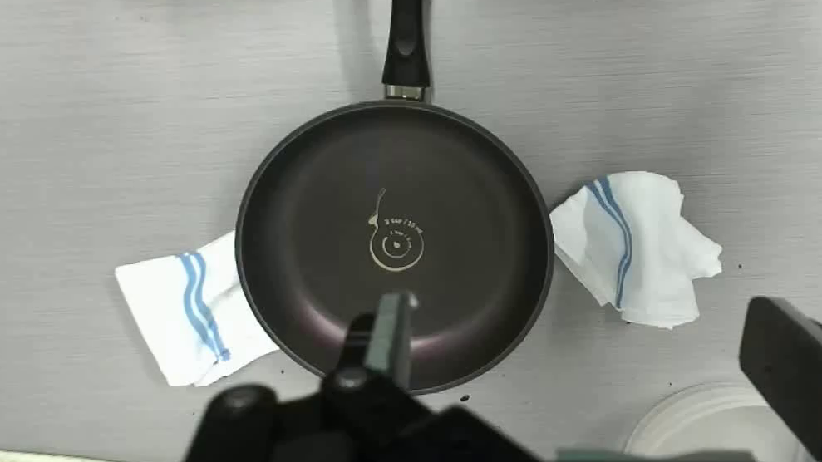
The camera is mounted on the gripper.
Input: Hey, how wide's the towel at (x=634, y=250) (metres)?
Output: Around 0.124 metres
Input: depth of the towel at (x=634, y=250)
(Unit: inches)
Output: Around 25.8 inches
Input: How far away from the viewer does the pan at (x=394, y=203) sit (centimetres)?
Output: Around 63.9 centimetres
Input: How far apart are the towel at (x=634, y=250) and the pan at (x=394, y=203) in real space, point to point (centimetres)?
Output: Around 26.1 centimetres
